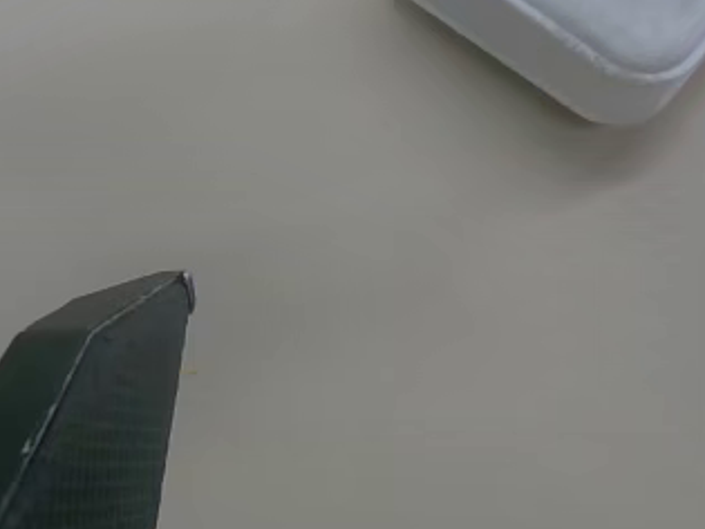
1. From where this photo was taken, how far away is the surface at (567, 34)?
7.8in
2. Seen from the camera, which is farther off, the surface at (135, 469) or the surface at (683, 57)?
The surface at (683, 57)
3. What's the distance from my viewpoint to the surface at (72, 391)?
2.7in
